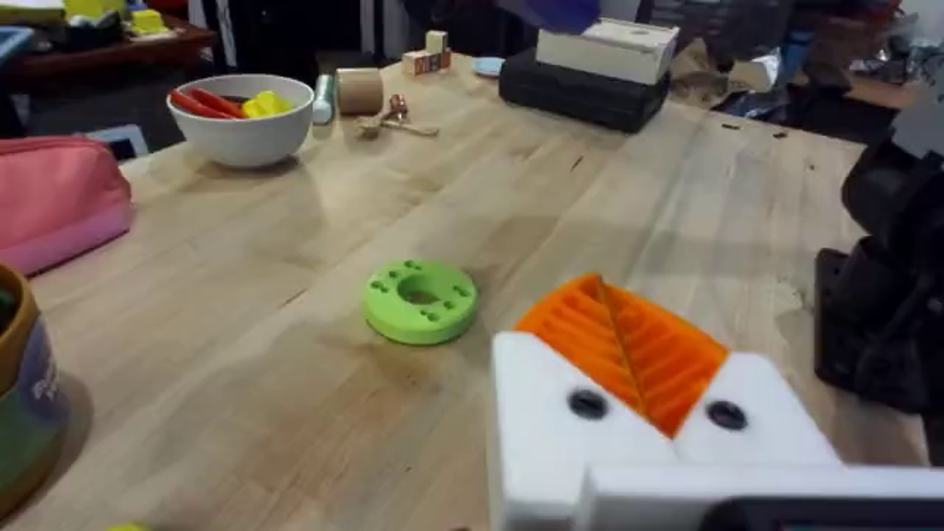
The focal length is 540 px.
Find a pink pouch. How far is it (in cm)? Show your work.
Position in the image: (64, 185)
Edge pixels: (66, 137), (66, 258)
Span in pixels = 258 - 137 = 121 px
Physical span ~ 10.5 cm
Distance = focal length * physical span / span in pixels = 540 * 10.5 / 121 = 46.9 cm
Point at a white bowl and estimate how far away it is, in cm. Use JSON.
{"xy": [251, 142], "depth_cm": 55.9}
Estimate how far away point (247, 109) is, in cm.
61.0
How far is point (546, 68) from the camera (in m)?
0.815
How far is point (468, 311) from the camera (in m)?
0.410
